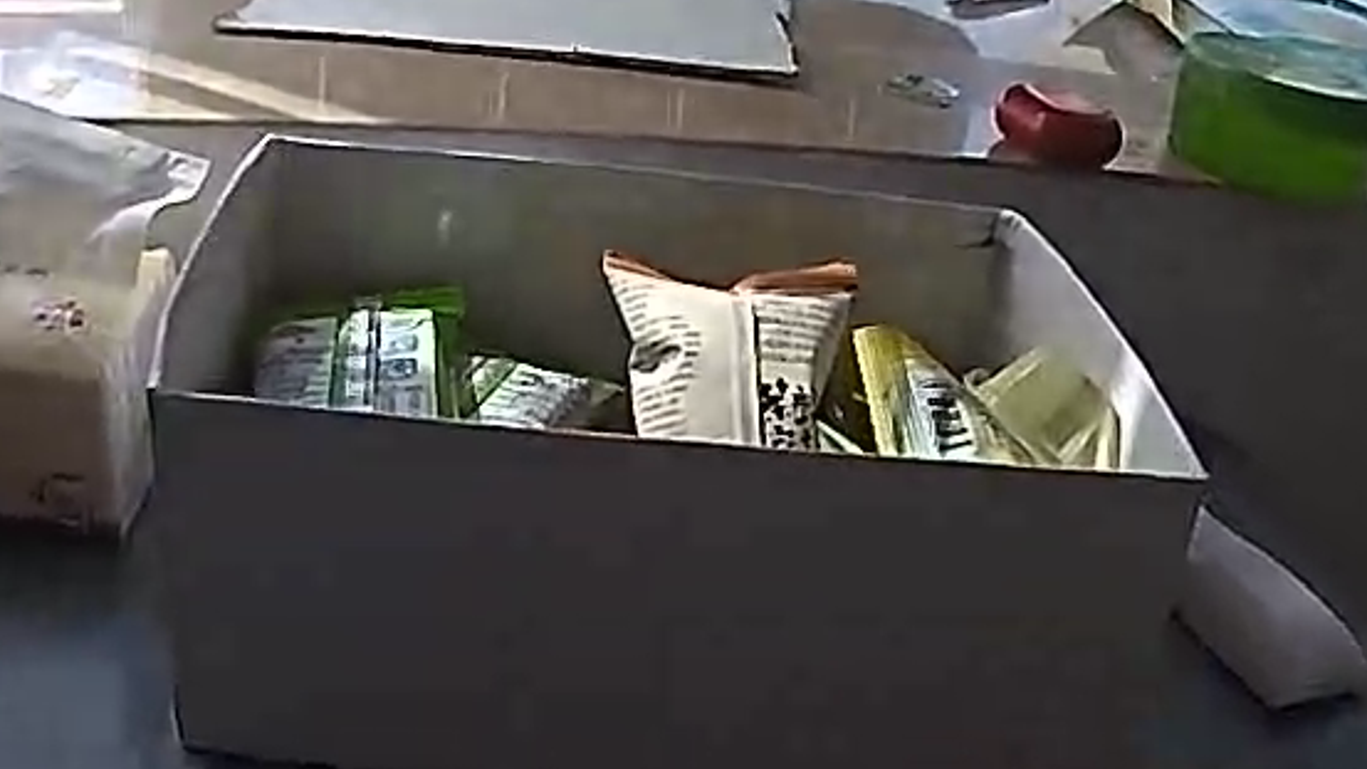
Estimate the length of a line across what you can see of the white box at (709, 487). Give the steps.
Actual span ≈ 27.7 cm
Edges: (154, 433), (1188, 534)
Apparent span = √((1188 − 154)² + (534 − 433)²) = 1039 px
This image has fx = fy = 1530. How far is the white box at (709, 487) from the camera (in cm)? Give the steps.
Distance from the camera = focal length × actual span / apparent span = 1530 × 27.7 / 1039 = 40.8 cm
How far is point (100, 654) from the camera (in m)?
0.448
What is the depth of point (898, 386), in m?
0.460
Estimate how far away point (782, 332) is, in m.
0.454
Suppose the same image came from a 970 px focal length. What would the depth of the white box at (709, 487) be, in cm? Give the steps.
Distance from the camera = focal length × actual span / apparent span = 970 × 27.7 / 1039 = 25.9 cm
